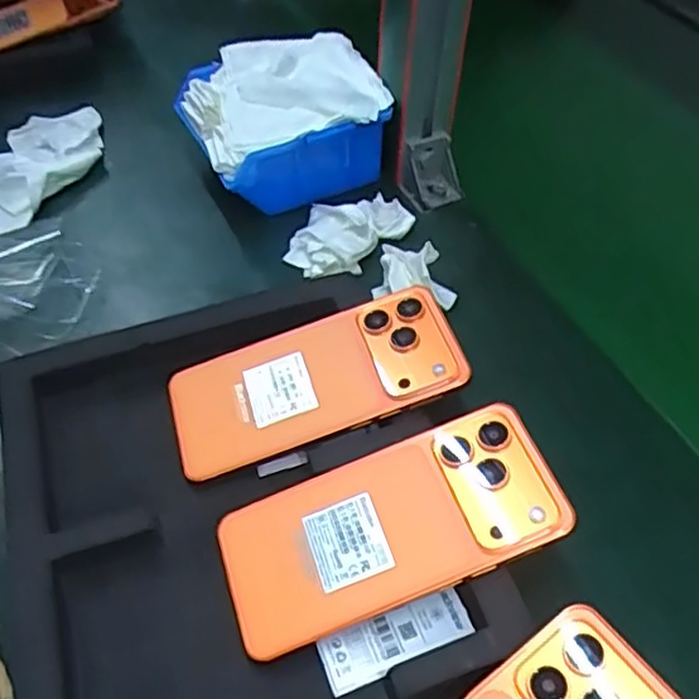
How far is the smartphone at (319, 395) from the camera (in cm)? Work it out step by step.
Edges: (175, 433), (454, 333)
True span across the line of sight ≈ 17.0 cm
Span in pixels = sqrt((454 - 175)^2 + (433 - 333)^2) = 296 px
Focal length ≈ 720 px
Depth = focal length * true span / span in pixels = 720 * 17.0 / 296 = 41.4 cm
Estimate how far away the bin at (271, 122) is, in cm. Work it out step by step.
Edges: (176, 111), (392, 111)
True span across the line of sight ≈ 16.9 cm
Span in pixels = 392 - 176 = 216 px
Depth = focal length * true span / span in pixels = 720 * 16.9 / 216 = 56.3 cm
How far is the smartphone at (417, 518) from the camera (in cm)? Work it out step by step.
Edges: (230, 594), (548, 464)
True span across the line of sight ≈ 16.8 cm
Span in pixels = sqrt((548 - 230)^2 + (594 - 464)^2) = 344 px
Depth = focal length * true span / span in pixels = 720 * 16.8 / 344 = 35.2 cm
